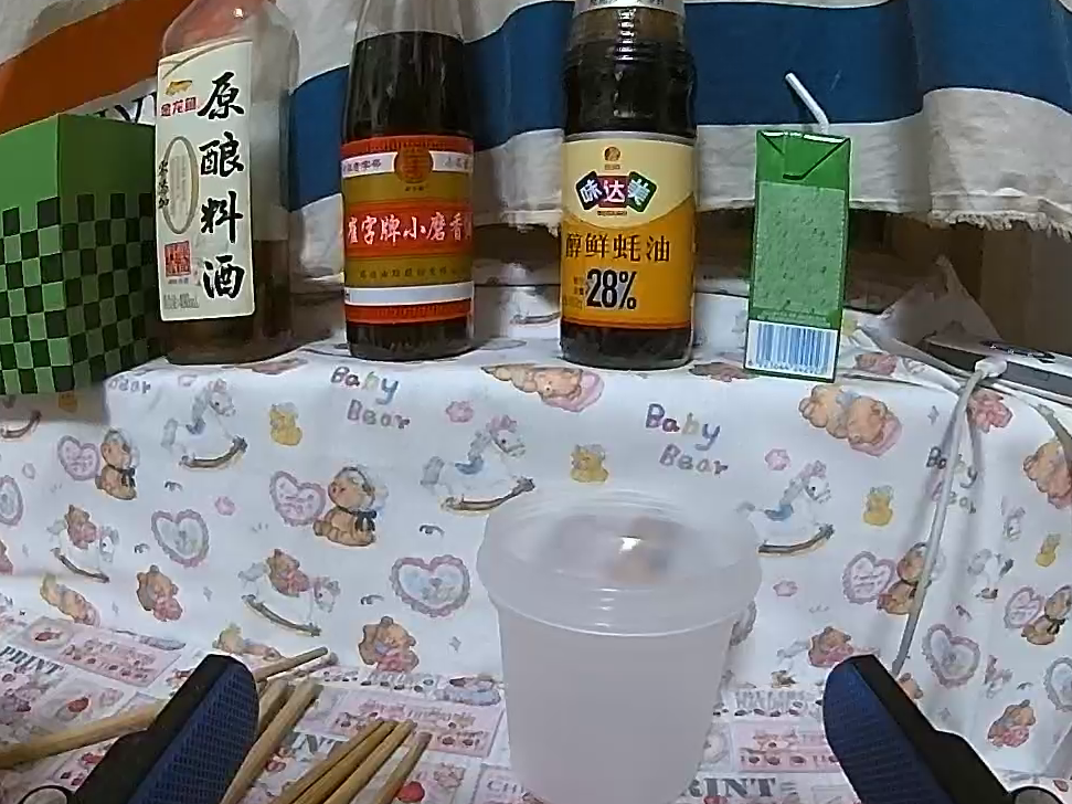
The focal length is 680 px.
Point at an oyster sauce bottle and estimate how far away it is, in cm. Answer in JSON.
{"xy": [629, 161], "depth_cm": 25.6}
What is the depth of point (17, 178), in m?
0.227
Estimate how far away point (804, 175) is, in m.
0.251
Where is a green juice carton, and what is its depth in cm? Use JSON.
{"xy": [798, 250], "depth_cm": 26.2}
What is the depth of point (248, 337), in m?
0.310
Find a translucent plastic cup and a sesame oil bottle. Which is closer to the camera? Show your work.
Translucent plastic cup: at (616, 658), depth ≈ 19.7 cm
Sesame oil bottle: at (412, 161), depth ≈ 27.4 cm
Comparison: 19.7 < 27.4
Closer to the camera: translucent plastic cup
